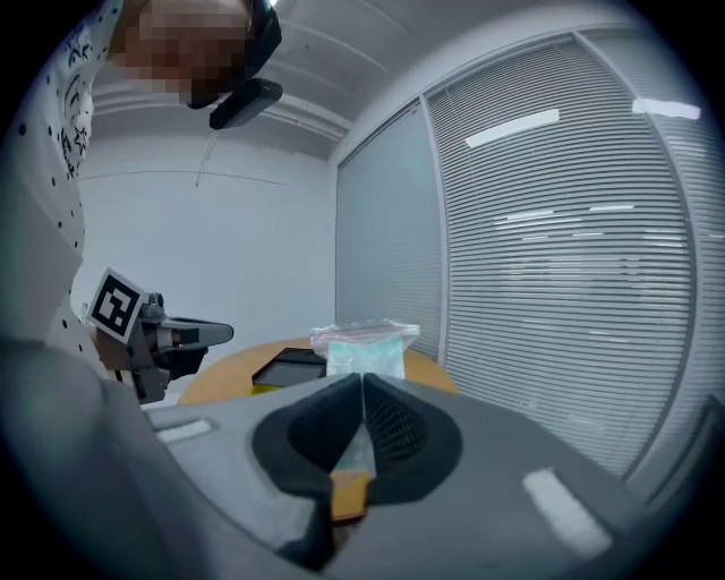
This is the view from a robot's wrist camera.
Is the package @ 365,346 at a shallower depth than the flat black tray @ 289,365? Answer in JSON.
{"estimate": true}

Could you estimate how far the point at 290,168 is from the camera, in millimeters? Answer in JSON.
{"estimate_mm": 1612}

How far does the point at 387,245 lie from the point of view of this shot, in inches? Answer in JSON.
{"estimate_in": 44.1}

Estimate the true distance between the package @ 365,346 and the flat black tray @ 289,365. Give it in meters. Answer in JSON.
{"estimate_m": 0.559}

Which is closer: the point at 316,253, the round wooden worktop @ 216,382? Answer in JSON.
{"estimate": "round wooden worktop @ 216,382"}

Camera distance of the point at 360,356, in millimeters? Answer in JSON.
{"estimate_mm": 117}

